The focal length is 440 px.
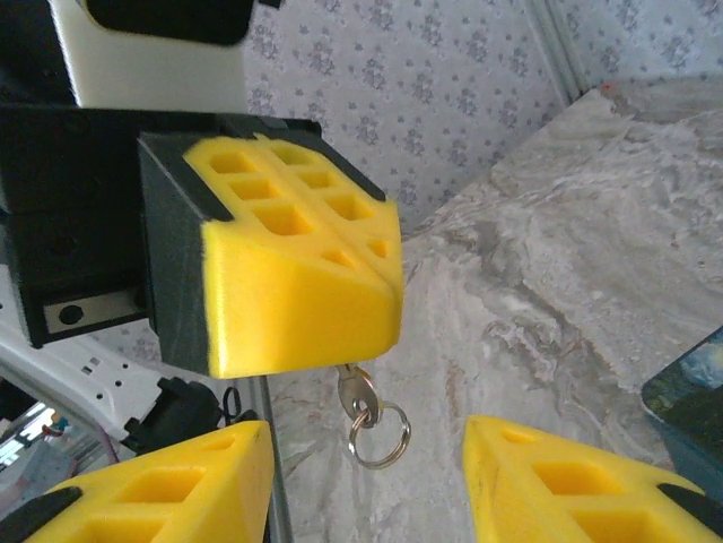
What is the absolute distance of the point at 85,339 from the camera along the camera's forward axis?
16.20 inches

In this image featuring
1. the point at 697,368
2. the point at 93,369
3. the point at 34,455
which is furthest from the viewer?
the point at 34,455

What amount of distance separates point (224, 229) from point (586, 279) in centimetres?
43.2

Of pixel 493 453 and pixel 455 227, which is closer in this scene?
pixel 493 453

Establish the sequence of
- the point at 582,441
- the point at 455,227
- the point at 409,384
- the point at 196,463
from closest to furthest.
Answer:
the point at 196,463 → the point at 582,441 → the point at 409,384 → the point at 455,227

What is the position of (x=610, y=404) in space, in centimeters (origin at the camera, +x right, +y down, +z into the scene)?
(18.7, 10.0, 33.1)

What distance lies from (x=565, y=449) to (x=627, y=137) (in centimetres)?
62.7

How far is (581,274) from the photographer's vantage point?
0.446 meters

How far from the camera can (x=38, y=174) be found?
0.336 feet

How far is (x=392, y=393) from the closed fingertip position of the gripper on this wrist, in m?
0.394

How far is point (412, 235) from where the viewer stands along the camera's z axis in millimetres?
718

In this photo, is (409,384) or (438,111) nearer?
(409,384)

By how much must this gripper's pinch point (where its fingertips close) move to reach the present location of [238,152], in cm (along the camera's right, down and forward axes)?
(-3.1, -6.4, 1.3)

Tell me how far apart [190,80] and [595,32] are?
0.779 meters

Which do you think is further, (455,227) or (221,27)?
(455,227)

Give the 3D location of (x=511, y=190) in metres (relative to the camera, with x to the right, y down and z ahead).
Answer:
(0.218, -0.120, 0.648)

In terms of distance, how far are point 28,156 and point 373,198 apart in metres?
0.080

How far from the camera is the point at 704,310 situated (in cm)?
34.3

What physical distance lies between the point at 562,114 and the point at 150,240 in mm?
780

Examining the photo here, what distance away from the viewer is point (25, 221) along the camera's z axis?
10.6cm

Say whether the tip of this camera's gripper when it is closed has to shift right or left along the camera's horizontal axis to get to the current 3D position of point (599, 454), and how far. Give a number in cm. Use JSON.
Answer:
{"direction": "right", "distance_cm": 3.8}

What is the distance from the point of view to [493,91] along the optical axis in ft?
2.526

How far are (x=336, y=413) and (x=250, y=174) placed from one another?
442mm

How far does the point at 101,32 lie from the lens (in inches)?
4.11

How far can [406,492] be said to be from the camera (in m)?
0.374

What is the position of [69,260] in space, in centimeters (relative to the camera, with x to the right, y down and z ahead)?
(-7.7, -0.3, 11.5)

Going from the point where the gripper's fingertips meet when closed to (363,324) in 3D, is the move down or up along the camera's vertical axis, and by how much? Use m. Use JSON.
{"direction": "up", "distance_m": 0.025}
